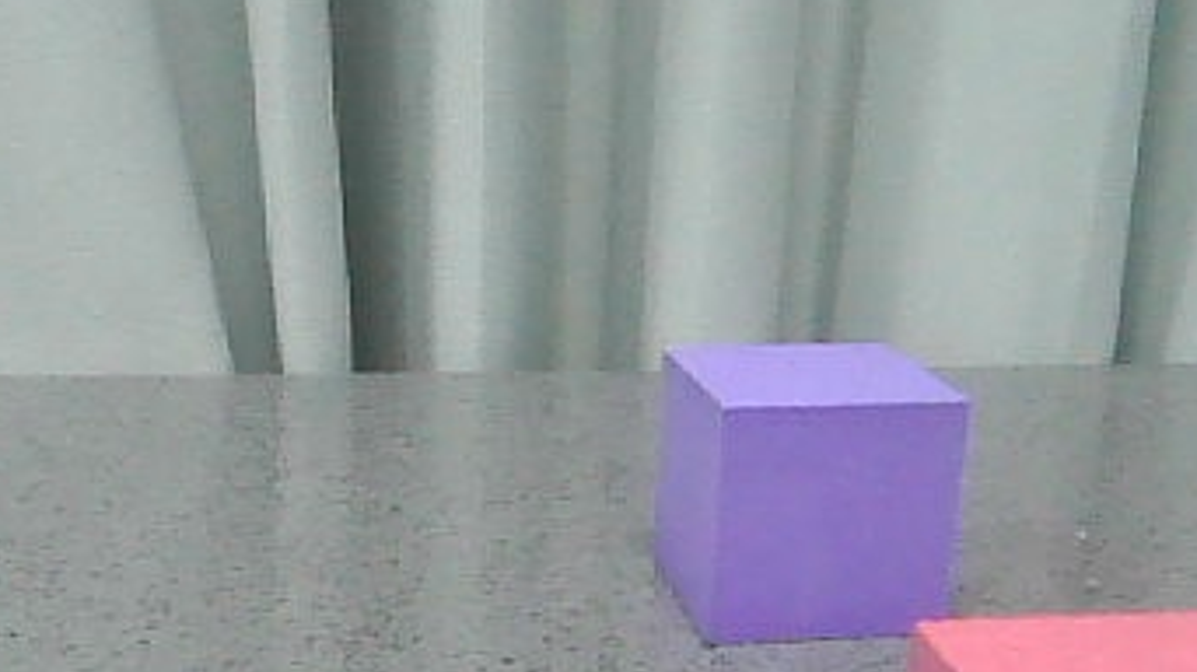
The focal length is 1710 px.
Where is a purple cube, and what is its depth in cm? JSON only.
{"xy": [806, 484], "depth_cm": 40.1}
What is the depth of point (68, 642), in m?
0.405
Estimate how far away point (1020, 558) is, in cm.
47.5
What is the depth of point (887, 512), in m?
0.407
